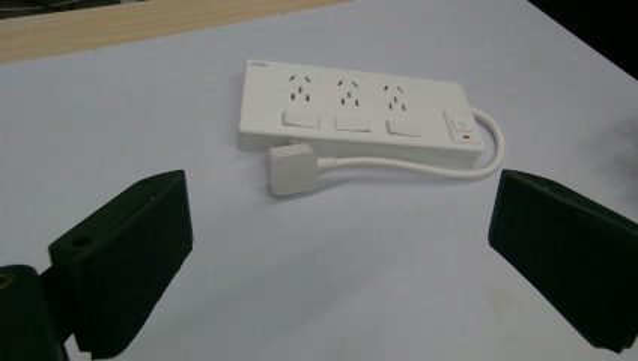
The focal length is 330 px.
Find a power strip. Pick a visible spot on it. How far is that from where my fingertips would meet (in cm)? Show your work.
Where the fingertips would meet: at (348, 186), depth ≈ 11.2 cm
Power strip: at (357, 113), depth ≈ 28.2 cm
Forward = object depth − fingertip depth = 28.2 − 11.2 = 17.0 cm
Right of the fingertips ≈ 2.3 cm
Down from the fingertips ≈ -6.0 cm
Distance = √(forward² + right² + down²) = √(17.0² + 2.3² + (-6.0)²) = 18.2 cm
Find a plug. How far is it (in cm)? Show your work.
Pixel: (294, 169)
Opposite edges: (270, 172), (316, 166)
Size in the image = √((316 − 270)² + (172 − 166)²) = 46 px
Actual size ≈ 3.4 cm
Distance = focal length × actual size / size in the image = 330 × 3.4 / 46 = 24.4 cm
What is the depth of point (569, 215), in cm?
7.4
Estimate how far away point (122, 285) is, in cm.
6.6
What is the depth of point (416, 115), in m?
0.293
